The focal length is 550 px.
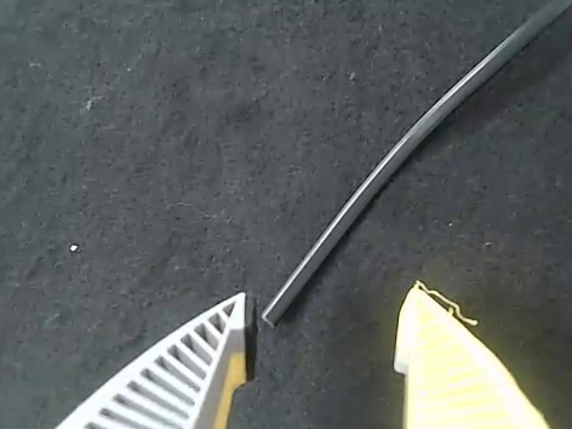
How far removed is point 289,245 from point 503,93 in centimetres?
7.5

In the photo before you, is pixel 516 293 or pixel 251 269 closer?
pixel 516 293

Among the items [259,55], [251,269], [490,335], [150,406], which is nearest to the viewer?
[150,406]

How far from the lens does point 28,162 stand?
0.197 metres

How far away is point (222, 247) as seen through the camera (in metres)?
0.167

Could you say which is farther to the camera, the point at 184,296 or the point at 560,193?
the point at 184,296

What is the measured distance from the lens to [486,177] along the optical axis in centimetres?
15.2

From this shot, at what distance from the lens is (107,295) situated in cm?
17.3

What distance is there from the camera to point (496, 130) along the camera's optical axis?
15.5cm

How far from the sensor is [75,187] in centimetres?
18.8

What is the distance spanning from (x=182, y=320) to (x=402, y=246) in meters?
0.069

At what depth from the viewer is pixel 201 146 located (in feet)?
0.590

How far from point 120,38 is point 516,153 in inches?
5.61

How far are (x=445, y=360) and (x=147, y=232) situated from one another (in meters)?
0.106

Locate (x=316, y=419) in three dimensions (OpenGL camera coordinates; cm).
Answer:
(0.8, -5.5, -14.5)

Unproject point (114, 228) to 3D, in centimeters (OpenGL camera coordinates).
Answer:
(-5.6, -0.5, -17.9)

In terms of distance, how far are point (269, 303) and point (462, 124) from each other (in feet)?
0.249

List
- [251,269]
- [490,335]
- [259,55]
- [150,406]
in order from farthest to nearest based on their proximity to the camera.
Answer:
1. [259,55]
2. [251,269]
3. [490,335]
4. [150,406]

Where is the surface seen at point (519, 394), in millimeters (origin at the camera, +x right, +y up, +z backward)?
(40, -31, -93)

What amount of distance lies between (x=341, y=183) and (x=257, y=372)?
0.060 meters

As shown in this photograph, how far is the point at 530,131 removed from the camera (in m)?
0.152

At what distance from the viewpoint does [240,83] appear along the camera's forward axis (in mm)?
183

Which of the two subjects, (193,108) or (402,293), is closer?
(402,293)
